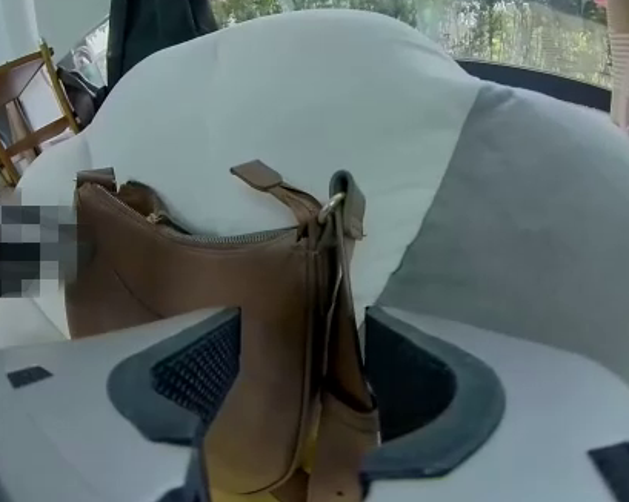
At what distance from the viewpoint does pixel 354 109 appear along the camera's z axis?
0.143 m

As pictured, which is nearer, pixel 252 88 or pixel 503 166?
pixel 503 166

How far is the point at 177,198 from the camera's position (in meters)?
0.203

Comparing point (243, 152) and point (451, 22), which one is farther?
point (451, 22)

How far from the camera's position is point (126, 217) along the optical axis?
0.432ft

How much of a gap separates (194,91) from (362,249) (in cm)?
22.3

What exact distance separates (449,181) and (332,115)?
0.095 metres

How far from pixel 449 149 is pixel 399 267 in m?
0.091

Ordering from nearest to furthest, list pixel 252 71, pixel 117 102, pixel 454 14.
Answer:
pixel 252 71
pixel 117 102
pixel 454 14

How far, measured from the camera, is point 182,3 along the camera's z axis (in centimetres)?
26.2

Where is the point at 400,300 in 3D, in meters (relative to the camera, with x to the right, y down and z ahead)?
(0.061, 0.036, 0.165)

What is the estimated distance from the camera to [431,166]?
0.143 m

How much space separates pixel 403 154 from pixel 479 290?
0.102 metres

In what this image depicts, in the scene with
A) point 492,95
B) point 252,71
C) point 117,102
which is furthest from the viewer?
point 117,102

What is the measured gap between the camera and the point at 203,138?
0.187 metres

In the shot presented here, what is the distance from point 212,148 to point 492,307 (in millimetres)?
247

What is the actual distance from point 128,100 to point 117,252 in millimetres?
227

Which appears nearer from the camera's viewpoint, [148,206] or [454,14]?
[148,206]

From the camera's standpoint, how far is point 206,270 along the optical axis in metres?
0.128

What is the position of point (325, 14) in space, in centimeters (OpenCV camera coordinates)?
(1.2, -19.3, 13.0)

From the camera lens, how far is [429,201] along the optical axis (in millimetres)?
150

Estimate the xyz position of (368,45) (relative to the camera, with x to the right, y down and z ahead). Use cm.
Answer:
(4.3, -14.9, 12.7)

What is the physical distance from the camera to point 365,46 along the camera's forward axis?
0.128 meters
